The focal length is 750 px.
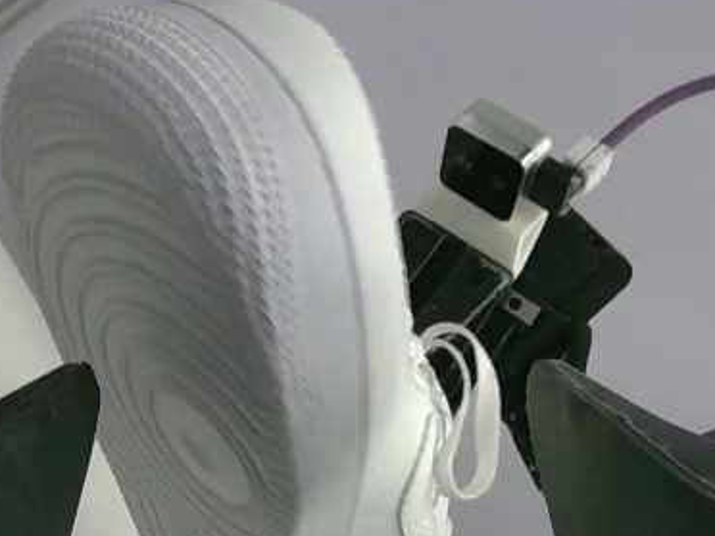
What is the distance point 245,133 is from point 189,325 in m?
0.041

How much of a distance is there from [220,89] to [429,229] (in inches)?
9.21

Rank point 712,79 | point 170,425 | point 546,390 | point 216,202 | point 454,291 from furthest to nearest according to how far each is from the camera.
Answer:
point 712,79 → point 454,291 → point 170,425 → point 546,390 → point 216,202

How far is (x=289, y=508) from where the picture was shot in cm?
15.4

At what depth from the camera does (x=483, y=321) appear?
0.349 meters

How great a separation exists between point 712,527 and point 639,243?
2.498 ft

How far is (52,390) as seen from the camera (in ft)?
0.406

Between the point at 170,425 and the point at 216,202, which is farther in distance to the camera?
the point at 170,425

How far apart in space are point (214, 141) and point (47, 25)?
868 mm

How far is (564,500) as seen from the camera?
0.129m

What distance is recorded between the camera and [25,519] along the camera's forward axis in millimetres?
111

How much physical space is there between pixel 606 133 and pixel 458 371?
562mm

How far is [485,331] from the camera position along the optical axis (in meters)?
0.355

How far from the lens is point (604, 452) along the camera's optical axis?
4.39 inches

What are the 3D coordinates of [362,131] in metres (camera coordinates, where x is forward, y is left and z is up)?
(0.127, -0.001, 0.023)

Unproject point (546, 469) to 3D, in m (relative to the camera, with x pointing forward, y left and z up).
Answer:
(0.140, -0.035, -0.037)

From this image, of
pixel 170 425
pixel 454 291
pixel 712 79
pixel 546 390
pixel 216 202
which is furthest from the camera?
pixel 712 79

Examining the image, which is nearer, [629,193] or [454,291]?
[454,291]

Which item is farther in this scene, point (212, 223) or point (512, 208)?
point (512, 208)

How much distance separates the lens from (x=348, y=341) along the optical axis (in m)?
0.134

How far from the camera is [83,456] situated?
0.140 metres

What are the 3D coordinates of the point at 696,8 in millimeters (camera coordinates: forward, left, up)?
(785, -342, 262)

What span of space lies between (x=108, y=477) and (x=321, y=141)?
2.455 feet
